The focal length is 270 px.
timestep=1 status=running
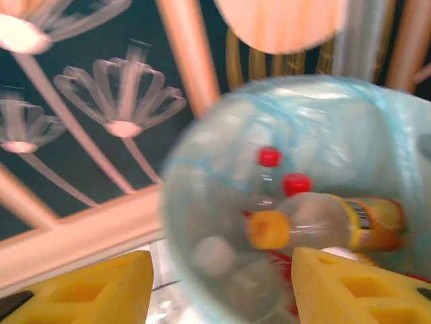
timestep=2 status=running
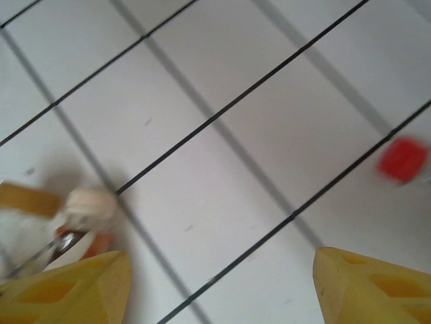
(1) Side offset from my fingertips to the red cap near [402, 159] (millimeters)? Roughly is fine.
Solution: 121 mm right.
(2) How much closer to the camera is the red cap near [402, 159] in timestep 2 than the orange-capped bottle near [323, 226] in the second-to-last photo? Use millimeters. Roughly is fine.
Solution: 59 mm.
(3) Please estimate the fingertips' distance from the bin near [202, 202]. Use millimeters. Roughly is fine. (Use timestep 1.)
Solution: Approximately 192 mm.
